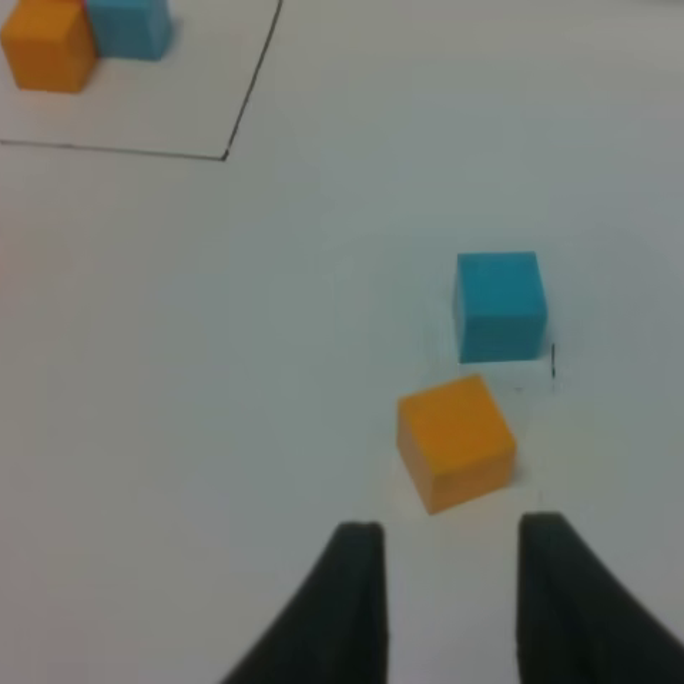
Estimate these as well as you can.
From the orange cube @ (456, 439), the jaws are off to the left as seen in the photo.
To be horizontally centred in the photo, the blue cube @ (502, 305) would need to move left.
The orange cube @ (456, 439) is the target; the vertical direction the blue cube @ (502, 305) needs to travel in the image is down.
